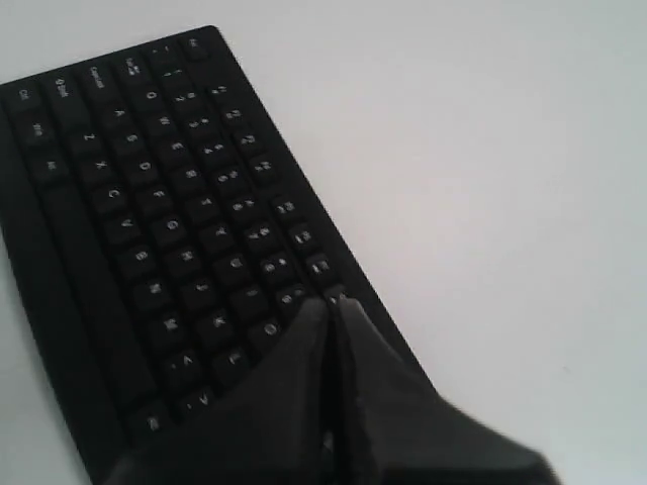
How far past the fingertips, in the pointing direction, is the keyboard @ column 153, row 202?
5.7 in
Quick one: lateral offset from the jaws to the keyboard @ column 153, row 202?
left: 3.4 in
